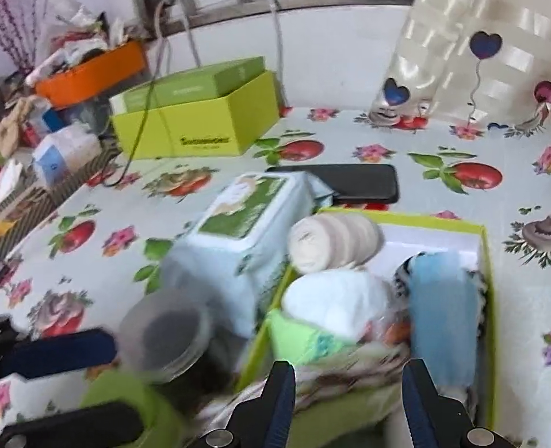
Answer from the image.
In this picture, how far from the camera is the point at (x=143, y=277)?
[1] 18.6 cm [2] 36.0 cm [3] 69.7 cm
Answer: 2
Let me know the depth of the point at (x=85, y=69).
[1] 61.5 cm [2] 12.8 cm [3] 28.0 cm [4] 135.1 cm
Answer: 1
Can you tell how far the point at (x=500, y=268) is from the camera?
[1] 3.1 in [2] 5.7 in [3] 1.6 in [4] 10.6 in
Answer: 4
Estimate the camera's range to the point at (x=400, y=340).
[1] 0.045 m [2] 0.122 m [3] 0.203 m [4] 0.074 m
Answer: 3
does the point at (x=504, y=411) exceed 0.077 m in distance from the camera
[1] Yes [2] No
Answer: 1
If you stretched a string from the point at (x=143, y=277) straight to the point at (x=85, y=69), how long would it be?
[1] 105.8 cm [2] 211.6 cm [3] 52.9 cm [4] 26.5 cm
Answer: 3
